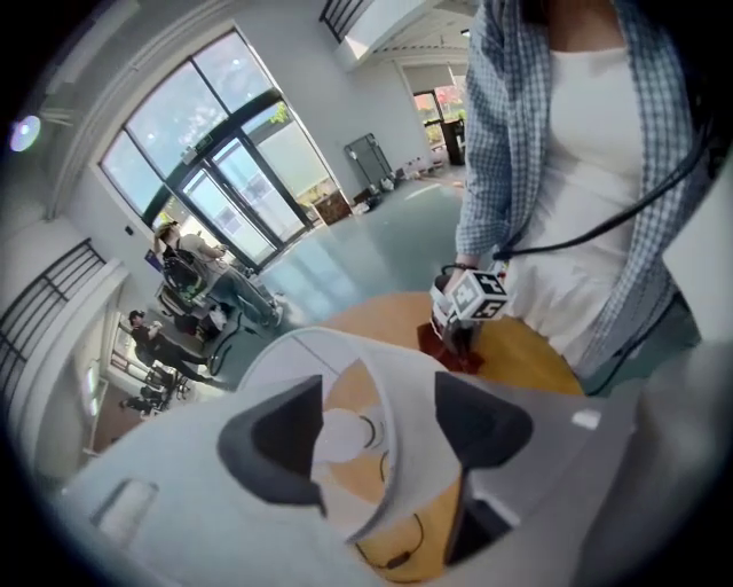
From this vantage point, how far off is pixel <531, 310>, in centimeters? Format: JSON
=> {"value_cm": 29.0}
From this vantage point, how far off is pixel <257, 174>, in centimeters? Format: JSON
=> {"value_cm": 223.6}
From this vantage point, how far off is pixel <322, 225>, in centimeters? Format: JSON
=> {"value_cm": 303.5}
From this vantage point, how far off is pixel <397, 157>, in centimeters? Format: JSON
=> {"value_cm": 258.3}
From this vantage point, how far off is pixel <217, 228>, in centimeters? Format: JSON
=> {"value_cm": 234.5}
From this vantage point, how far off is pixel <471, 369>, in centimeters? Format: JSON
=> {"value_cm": 33.2}
